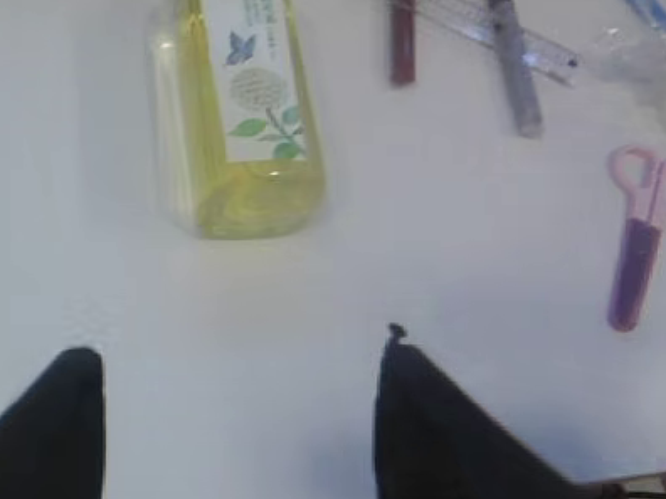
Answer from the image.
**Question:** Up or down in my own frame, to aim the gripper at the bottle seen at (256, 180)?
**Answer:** down

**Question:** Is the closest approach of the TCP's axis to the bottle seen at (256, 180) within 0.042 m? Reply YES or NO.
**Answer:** NO

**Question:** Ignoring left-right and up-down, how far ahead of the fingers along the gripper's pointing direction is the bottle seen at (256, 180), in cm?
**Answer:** 24.7

